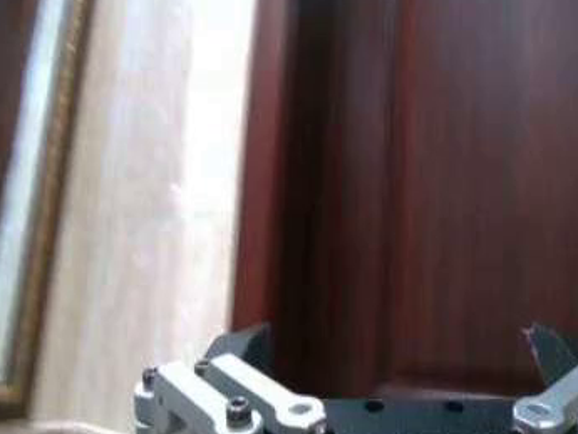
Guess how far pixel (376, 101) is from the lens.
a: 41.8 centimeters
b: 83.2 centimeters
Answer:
b
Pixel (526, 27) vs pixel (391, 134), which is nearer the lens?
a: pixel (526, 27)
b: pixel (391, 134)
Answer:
a
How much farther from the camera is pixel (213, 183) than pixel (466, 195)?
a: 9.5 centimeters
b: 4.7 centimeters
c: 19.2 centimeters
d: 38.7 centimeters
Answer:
c
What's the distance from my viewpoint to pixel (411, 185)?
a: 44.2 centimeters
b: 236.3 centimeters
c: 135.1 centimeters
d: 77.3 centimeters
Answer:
d
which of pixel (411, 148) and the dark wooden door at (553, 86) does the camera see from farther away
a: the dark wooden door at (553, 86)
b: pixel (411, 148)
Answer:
b
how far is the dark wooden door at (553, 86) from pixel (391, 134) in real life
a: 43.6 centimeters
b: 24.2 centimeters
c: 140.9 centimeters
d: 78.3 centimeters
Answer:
b
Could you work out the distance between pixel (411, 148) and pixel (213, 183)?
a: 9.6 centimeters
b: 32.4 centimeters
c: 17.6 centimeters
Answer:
b
